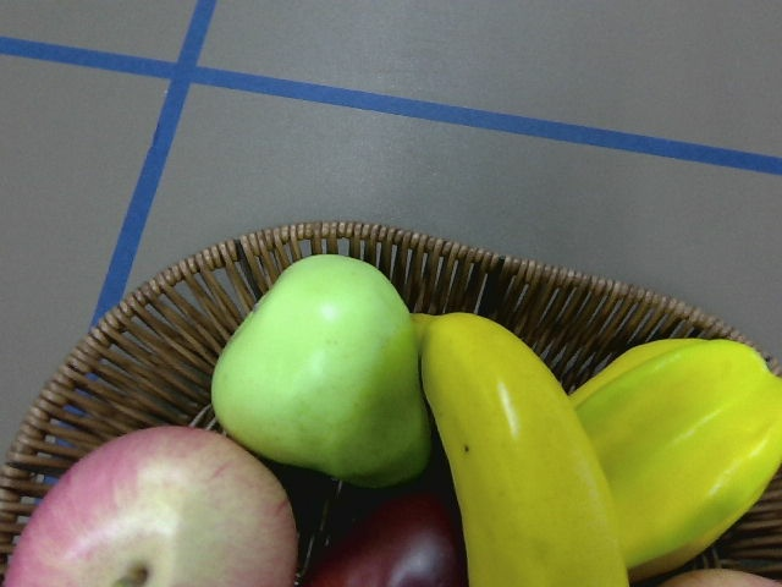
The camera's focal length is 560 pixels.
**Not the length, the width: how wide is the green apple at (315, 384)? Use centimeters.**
6.6 cm

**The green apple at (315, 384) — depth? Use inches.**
6.7 in

